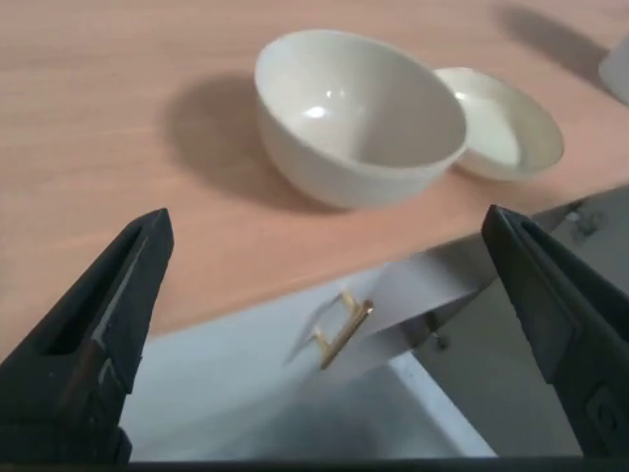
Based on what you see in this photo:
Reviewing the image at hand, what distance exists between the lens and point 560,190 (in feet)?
1.330

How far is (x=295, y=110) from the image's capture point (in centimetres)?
32.4

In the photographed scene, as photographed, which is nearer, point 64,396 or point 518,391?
point 64,396

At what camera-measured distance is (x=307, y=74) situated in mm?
320

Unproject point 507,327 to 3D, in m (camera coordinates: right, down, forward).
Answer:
(0.344, 0.163, 0.768)

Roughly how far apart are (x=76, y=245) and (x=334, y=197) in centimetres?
15.3

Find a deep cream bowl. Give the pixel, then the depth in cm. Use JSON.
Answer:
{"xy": [359, 118], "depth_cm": 34.7}

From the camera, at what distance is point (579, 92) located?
1.802 ft

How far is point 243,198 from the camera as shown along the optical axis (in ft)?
0.955

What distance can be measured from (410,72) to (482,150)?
0.120m

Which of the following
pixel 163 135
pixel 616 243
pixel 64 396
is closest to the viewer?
pixel 64 396

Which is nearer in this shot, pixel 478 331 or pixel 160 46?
pixel 160 46

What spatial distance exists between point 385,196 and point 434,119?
0.284 feet

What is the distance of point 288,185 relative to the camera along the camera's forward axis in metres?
0.309

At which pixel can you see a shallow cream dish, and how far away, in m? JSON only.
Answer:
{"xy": [503, 125], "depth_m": 0.443}

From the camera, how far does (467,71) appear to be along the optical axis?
0.454 meters

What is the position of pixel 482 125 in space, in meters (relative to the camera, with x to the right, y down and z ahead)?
(0.169, -0.112, 0.435)

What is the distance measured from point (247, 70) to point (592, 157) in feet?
1.206

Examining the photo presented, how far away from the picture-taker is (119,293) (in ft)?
0.291
